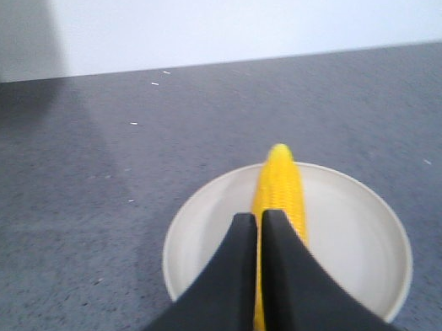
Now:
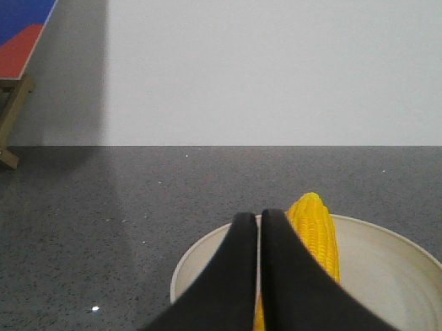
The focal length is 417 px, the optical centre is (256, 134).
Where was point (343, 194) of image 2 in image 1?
[312, 121]
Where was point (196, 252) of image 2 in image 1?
[182, 222]
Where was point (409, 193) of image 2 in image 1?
[373, 114]
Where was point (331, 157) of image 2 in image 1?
[300, 75]
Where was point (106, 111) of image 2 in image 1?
[62, 39]
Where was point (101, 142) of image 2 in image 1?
[65, 73]
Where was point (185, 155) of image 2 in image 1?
[155, 84]
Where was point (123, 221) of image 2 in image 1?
[107, 177]
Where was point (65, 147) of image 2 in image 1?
[28, 82]
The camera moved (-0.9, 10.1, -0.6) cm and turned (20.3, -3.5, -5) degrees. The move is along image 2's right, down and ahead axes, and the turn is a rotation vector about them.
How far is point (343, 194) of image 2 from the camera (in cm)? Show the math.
Same point in image 1: (312, 121)
Lens distortion: small
Without the rotation = (312, 121) rotated by (-20.3, 3.5, 5) degrees = (337, 281)
Shift in y = 281 - 194 = 87 px
Pixels from centre = 281 - 134 = 147 px
Depth = (focal length * move down - pixels from centre * move ahead) / shift = (417 * 10.1 - 147 * (-0.6)) / 87 = (4211.7 - (-88.2)) / 87 = 4299.9 / 87 = 49.4 cm
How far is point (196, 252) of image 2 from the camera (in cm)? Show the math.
Same point in image 1: (182, 222)
Lens distortion: small
Without the rotation = (182, 222) rotated by (-20.3, 3.5, 5) degrees = (184, 387)
Shift in y = 387 - 252 = 135 px
Pixels from centre = 387 - 134 = 253 px
Depth = (focal length * move down - pixels from centre * move ahead) / shift = (417 * 10.1 - 253 * (-0.6)) / 135 = (4211.7 - (-151.8)) / 135 = 4363.5 / 135 = 32.3 cm
